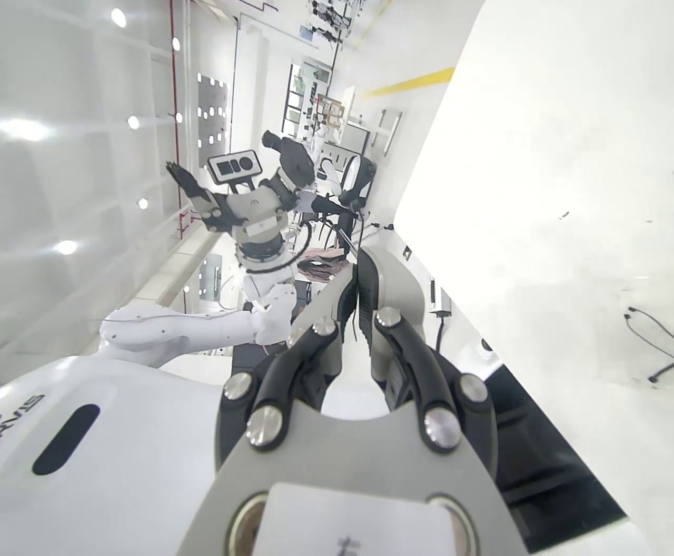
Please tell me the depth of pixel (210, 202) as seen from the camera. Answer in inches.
~9.9 in
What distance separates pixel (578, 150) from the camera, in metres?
~0.301 m
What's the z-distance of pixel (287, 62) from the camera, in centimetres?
~572.8 cm
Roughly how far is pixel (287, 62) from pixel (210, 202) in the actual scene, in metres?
~7.421 m
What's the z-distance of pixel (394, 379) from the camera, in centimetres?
~8.3 cm
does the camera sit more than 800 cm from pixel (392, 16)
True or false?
False
